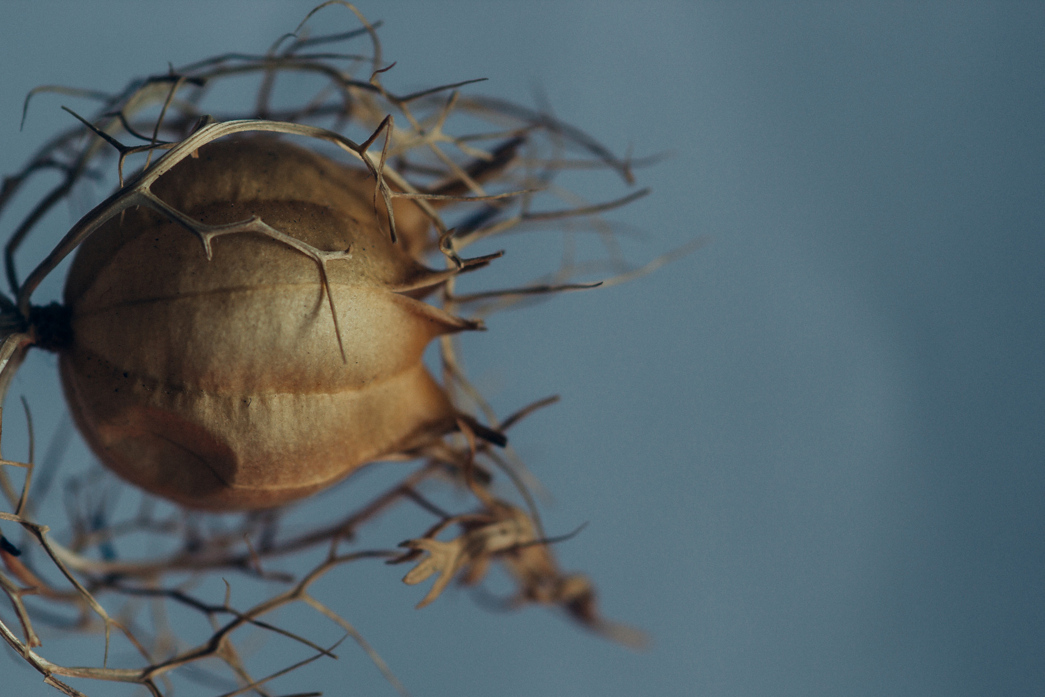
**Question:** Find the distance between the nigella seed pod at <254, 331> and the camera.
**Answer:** About 67 mm

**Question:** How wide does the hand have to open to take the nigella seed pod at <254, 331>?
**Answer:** About 20 mm

